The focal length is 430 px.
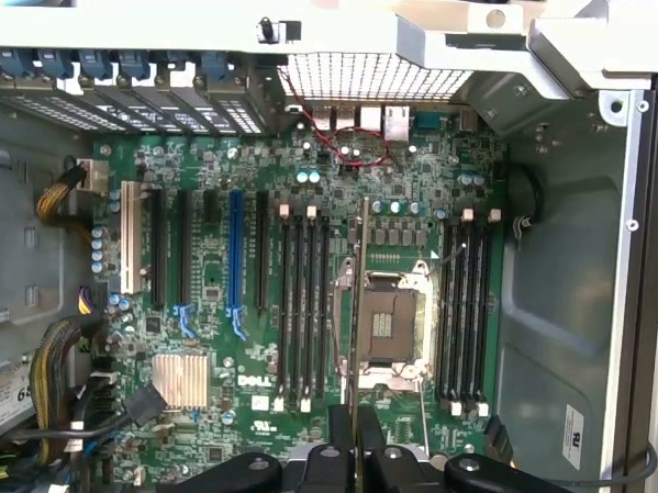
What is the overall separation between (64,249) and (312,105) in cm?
21.3

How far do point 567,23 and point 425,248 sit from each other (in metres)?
0.183

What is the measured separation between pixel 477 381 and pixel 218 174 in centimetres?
26.2

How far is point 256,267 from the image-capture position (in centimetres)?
33.8

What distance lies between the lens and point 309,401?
33.3 cm

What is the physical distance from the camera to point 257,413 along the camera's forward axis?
347mm

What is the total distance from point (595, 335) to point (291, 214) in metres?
0.214

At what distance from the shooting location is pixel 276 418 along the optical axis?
1.137ft

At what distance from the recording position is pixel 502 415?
0.331 meters

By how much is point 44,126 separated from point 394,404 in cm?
32.9

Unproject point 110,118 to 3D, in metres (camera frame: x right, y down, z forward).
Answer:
(-0.150, -0.088, 0.293)

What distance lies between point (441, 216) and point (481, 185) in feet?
0.138

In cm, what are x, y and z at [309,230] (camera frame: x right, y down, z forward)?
(-1.5, -1.3, 33.6)

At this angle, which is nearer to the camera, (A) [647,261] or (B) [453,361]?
(A) [647,261]

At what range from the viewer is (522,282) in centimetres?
31.7

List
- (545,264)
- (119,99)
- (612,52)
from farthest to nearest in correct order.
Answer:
(545,264) → (119,99) → (612,52)

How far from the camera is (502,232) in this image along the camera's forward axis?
340 mm

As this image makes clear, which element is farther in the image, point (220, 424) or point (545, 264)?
point (220, 424)

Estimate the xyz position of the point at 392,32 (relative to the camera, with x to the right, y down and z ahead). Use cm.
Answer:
(2.7, -9.1, 18.4)

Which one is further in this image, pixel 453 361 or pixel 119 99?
pixel 453 361

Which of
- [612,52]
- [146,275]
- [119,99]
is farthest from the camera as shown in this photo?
[146,275]

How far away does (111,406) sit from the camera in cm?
33.9

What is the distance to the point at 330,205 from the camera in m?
0.340
